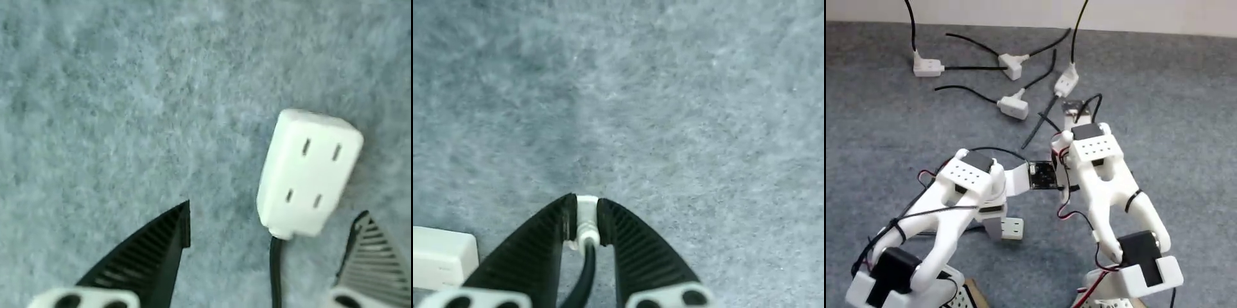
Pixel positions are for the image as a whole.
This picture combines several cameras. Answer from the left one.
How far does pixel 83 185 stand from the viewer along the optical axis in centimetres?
15.6

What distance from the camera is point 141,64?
0.429 feet

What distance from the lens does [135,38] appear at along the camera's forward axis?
127 millimetres

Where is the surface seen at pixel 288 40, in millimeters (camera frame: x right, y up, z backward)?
(37, 47, -125)

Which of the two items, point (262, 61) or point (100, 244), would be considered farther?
point (100, 244)

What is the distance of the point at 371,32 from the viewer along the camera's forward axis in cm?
12.2

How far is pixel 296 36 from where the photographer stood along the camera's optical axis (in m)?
0.12

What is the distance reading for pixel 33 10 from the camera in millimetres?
124

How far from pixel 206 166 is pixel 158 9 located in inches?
2.95

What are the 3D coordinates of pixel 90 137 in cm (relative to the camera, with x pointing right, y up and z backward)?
(-5.4, 0.7, -14.5)

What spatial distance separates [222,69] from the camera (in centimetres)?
13.1

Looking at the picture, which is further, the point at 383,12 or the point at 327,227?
the point at 327,227

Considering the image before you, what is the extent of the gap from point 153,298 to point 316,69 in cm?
11.1

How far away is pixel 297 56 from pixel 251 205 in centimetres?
7.8

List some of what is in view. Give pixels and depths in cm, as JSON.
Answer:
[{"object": "boxy white outlet socket", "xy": [308, 170], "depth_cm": 12.6}]

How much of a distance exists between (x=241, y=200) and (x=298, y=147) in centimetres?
4.8

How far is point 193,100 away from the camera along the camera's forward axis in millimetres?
136

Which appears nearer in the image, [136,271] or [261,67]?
[136,271]
